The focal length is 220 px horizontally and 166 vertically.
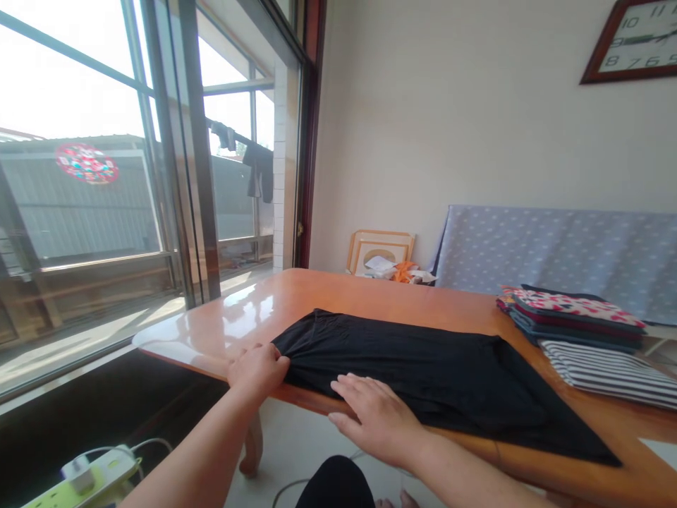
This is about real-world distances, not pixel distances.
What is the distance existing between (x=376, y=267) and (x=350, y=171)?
3.198 feet

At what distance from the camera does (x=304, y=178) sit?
157.7 centimetres

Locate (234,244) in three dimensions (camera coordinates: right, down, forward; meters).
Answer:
(-0.999, -0.119, 2.130)

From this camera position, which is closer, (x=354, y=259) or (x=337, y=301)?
(x=337, y=301)

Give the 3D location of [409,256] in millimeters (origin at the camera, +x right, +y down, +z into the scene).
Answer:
(542, 30, 1759)

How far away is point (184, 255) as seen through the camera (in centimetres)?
89.0

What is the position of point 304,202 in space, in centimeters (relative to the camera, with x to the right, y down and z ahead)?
(-24.4, -48.0, 160.6)

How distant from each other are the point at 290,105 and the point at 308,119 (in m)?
0.168

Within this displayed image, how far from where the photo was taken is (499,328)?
0.710m

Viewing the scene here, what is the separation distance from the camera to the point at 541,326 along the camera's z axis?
57.7 cm

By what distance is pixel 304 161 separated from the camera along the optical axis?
153.6 centimetres

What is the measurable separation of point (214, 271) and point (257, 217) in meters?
2.825

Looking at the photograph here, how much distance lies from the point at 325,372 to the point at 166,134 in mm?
1048

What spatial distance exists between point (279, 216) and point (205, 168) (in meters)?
0.919

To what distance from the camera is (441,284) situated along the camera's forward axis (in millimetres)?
1543

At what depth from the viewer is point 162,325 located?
629 millimetres

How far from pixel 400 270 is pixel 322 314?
3.563ft

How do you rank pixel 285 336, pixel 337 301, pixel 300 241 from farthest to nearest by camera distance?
pixel 300 241, pixel 337 301, pixel 285 336

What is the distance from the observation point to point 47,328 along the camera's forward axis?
1.772 meters

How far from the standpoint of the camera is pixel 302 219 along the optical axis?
165.2 centimetres

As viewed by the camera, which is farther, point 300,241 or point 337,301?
point 300,241

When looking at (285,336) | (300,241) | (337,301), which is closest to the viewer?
(285,336)
